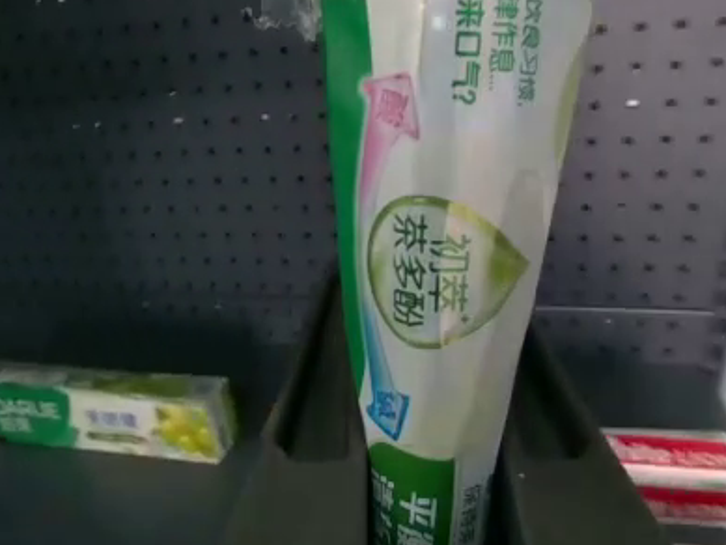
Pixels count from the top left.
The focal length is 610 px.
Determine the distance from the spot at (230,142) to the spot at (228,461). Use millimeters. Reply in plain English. The spot at (230,142) and the spot at (228,461) sit about 253 millimeters from each other.
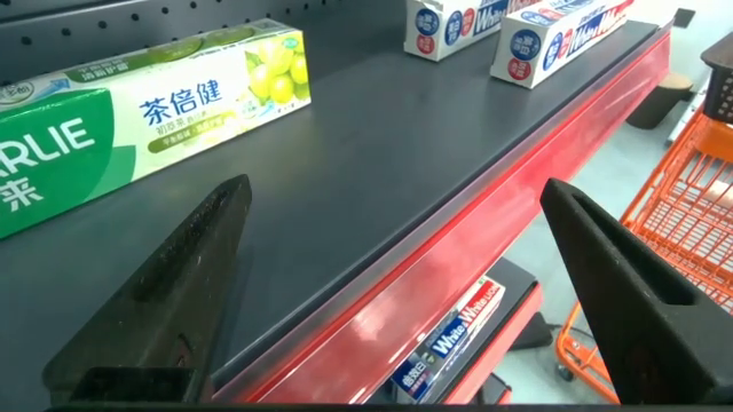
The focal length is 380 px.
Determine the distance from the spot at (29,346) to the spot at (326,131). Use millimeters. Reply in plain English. The spot at (29,346) and the spot at (326,131) sit about 178 millimeters from each other.
